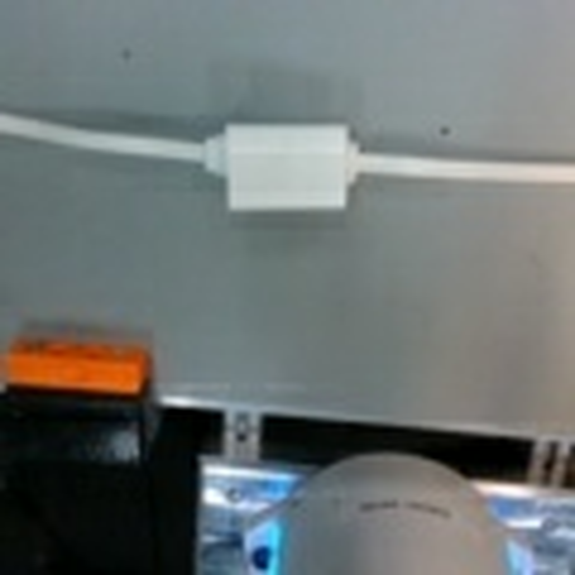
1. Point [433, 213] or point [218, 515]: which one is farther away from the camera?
point [218, 515]
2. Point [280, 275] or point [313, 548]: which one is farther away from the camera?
point [313, 548]
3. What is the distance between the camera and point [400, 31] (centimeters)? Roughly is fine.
approximately 27 cm
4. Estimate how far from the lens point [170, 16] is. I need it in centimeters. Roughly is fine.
approximately 27 cm
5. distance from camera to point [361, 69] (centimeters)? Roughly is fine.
approximately 27 cm
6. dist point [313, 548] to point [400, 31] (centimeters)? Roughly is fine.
approximately 28 cm
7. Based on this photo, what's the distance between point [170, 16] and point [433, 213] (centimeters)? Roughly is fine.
approximately 12 cm
